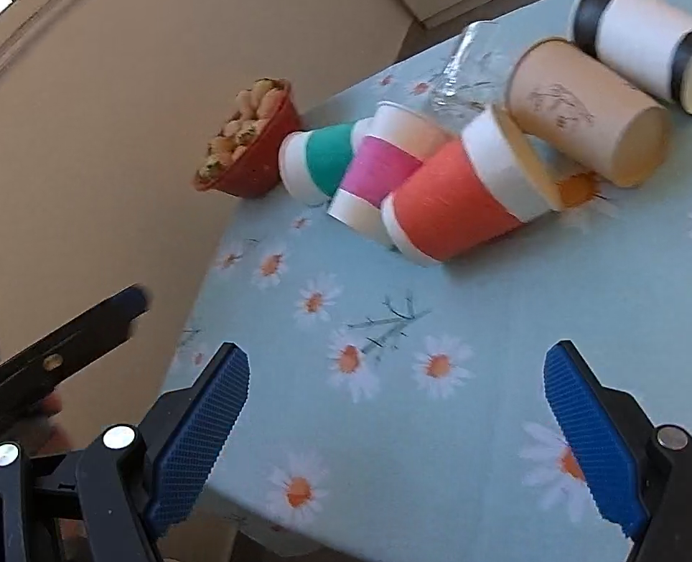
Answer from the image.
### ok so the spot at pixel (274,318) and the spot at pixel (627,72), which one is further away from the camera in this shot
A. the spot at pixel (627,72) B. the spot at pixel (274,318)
B

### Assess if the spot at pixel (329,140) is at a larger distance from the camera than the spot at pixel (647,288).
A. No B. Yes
B

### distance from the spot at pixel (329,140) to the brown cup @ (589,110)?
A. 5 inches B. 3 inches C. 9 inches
C

